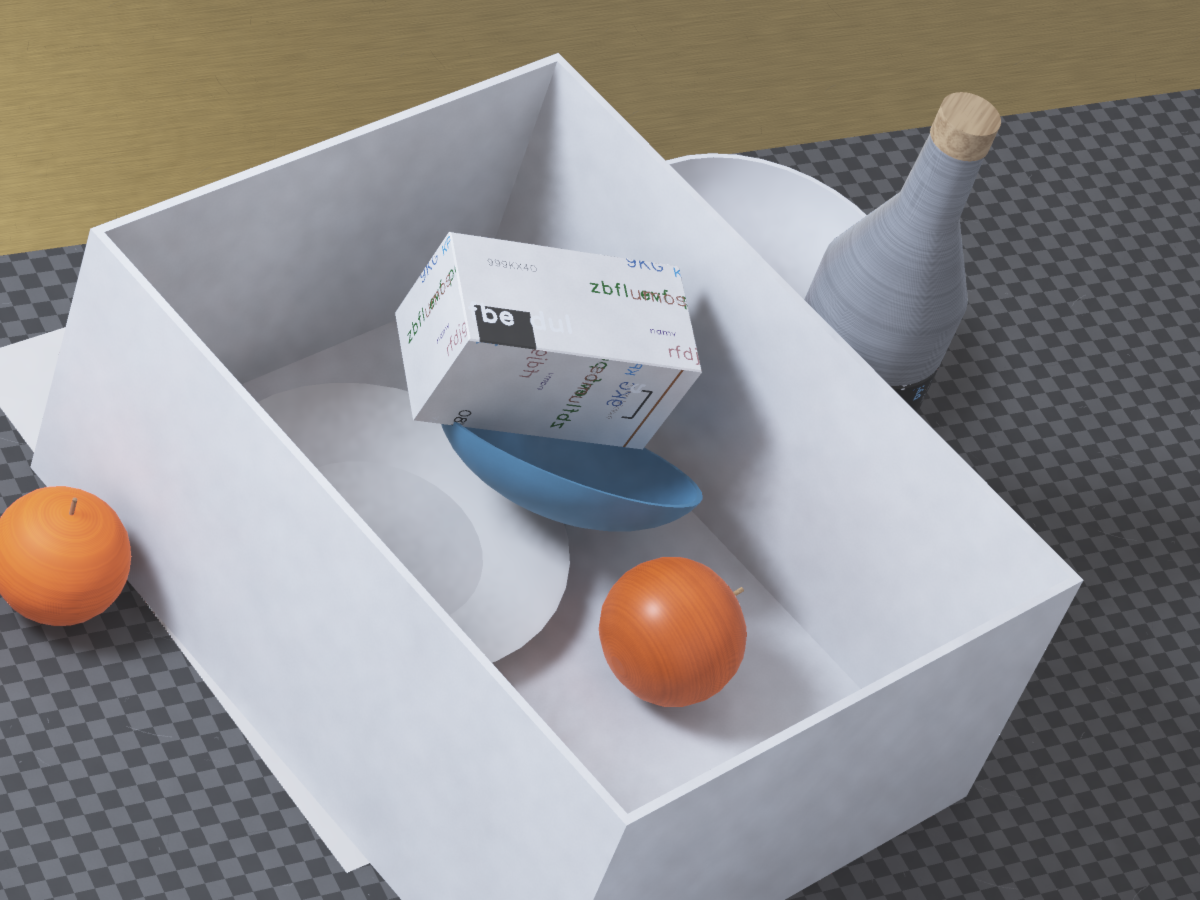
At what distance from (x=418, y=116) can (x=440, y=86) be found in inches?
62.89

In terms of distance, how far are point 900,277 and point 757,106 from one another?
1757mm

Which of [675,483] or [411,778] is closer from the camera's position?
[411,778]

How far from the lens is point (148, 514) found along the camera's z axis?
1.967 meters

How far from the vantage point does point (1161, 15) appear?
398.6 centimetres

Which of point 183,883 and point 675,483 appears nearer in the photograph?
point 183,883

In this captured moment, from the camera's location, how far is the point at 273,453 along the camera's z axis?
6.121 ft

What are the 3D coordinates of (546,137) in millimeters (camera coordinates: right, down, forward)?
(-28, -163, 2120)

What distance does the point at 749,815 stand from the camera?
1.856 meters

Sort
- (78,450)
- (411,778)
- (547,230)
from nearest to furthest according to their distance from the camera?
1. (411,778)
2. (78,450)
3. (547,230)

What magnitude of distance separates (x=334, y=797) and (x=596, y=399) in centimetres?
24.4

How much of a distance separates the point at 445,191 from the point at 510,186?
5.4 centimetres

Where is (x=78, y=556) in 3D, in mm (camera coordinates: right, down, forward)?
(-248, 51, 1930)

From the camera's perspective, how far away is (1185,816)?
82.19 inches

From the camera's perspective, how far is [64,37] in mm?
3536

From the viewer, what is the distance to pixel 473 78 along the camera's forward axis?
3.646 meters

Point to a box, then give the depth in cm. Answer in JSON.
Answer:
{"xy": [546, 342], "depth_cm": 197.7}

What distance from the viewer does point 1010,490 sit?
87.28 inches
